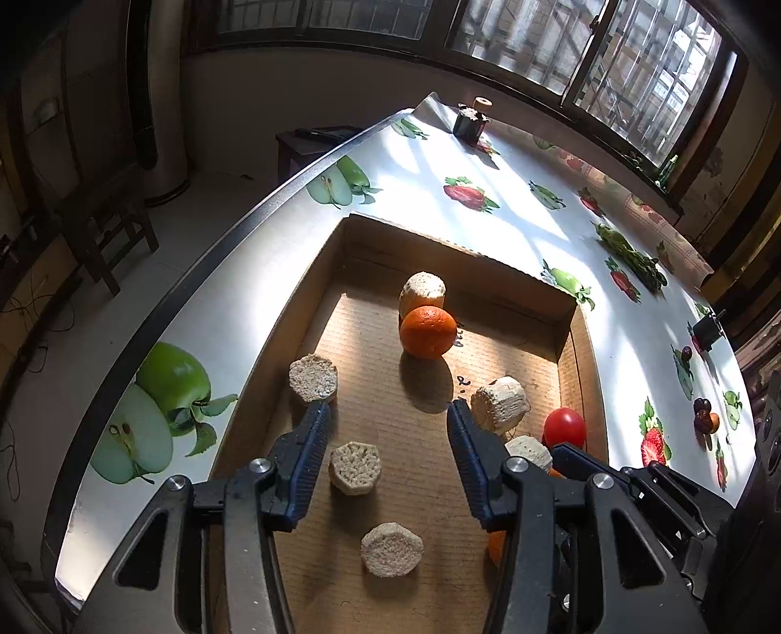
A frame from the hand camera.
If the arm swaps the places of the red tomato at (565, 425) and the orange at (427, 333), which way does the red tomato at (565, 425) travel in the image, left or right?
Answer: left
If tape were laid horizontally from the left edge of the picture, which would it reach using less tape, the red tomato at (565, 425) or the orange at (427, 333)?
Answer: the orange
